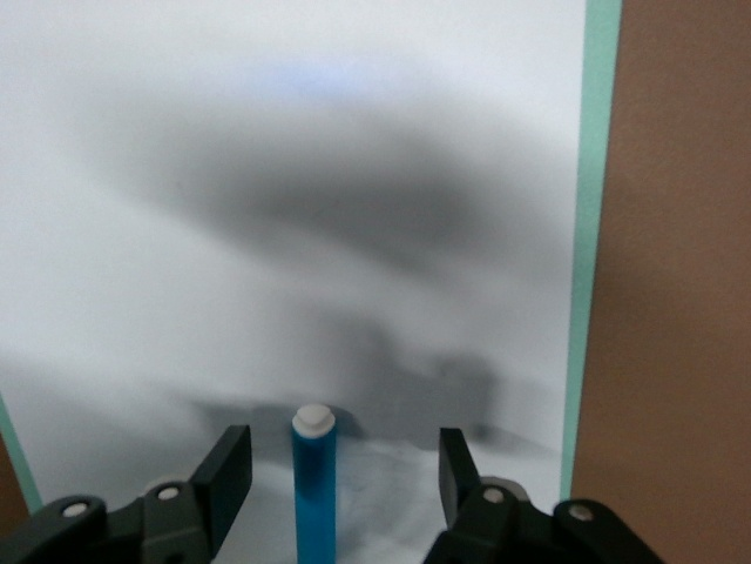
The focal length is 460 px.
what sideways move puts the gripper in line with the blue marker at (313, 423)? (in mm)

12 mm left

